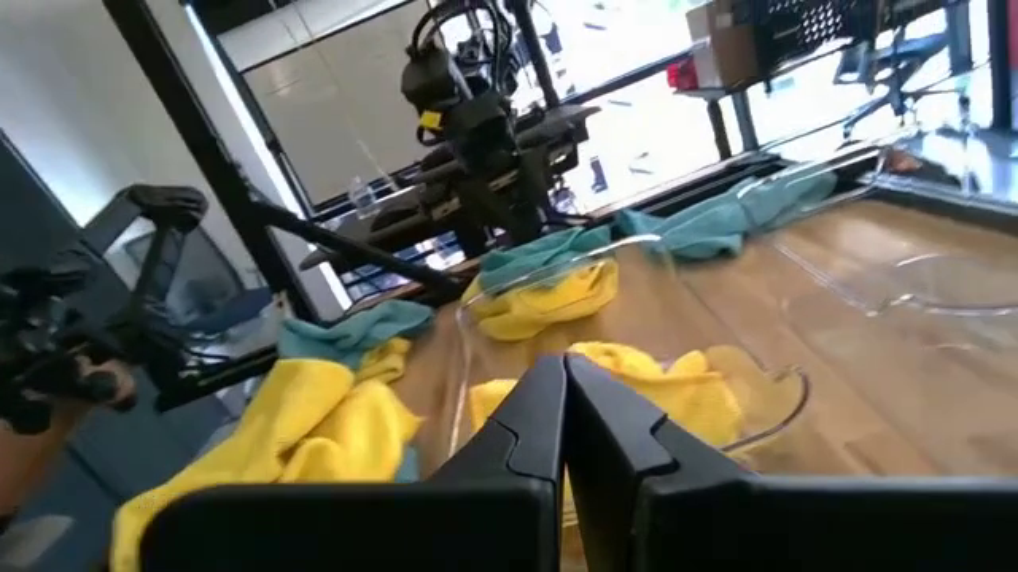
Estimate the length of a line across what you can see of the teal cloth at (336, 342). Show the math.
True size ~ 19.4 cm
Edges: (279, 353), (432, 324)
Apparent size = sqrt((432 - 279)**2 + (353 - 324)**2) = 156 px
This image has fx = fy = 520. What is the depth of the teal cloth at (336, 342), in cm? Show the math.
Depth = focal length * true size / apparent size = 520 * 19.4 / 156 = 64.7 cm
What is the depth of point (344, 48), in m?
2.709
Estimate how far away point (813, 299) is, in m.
0.443
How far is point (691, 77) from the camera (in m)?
2.765
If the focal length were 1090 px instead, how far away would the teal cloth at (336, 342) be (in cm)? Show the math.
Depth = focal length * true size / apparent size = 1090 * 19.4 / 156 = 135.6 cm
